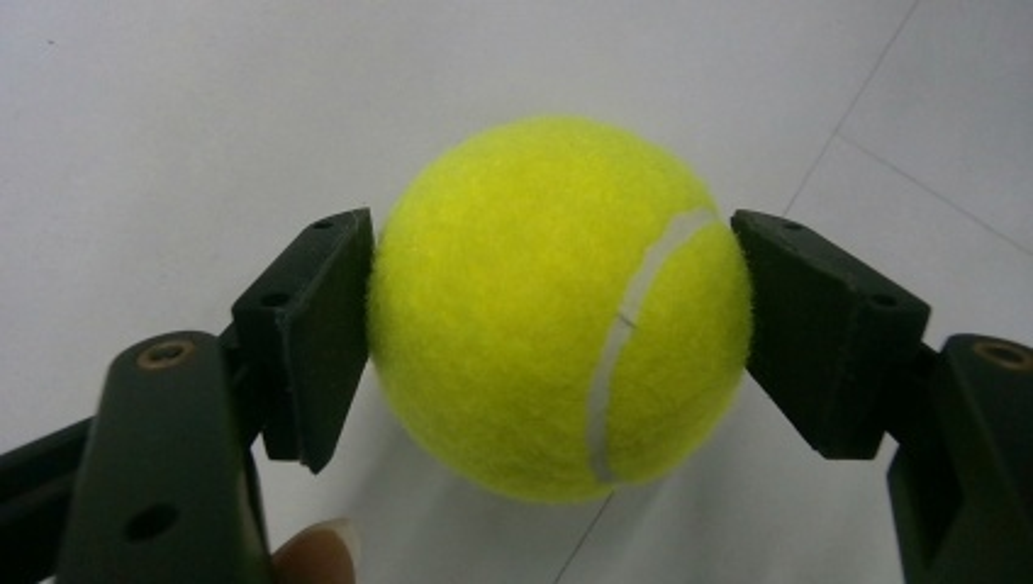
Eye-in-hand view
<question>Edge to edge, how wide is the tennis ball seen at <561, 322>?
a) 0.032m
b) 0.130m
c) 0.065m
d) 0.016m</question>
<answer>c</answer>
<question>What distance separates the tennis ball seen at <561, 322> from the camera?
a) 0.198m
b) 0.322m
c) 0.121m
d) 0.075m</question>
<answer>d</answer>
